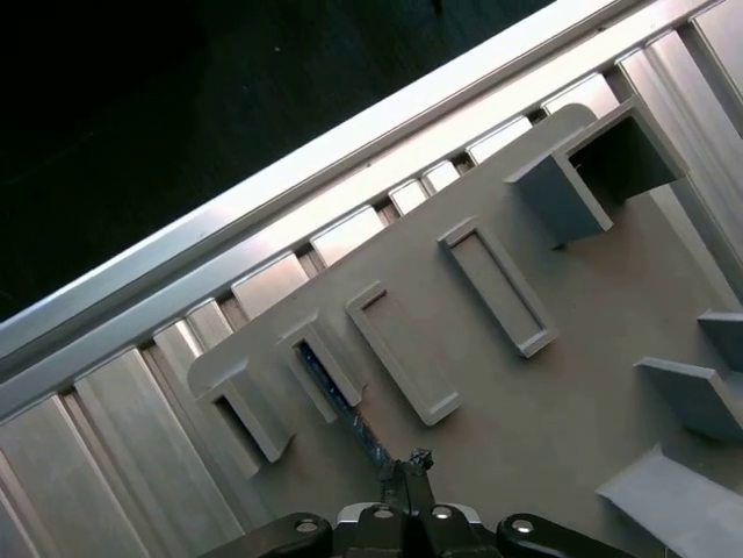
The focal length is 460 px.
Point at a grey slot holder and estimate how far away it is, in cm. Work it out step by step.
Position in the image: (483, 260)
Opposite edges: (457, 225), (544, 346)
Span in pixels = √((544 - 457)² + (346 - 225)²) = 149 px
Physical span ≈ 5.9 cm
Depth = focal length · physical span / span in pixels = 460 · 5.9 / 149 = 18.2 cm
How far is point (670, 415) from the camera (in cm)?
19.3
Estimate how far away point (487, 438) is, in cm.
19.2
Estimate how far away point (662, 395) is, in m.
0.191
